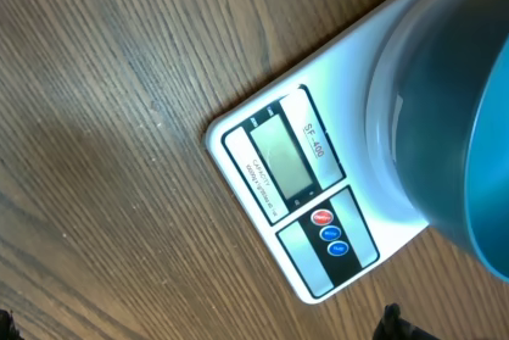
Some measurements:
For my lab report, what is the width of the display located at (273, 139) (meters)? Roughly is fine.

0.02 meters

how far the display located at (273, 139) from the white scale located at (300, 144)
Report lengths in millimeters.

17 millimeters

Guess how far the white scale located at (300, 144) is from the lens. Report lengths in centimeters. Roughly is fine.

23 centimeters

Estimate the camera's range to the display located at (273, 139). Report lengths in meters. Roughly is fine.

0.22 meters

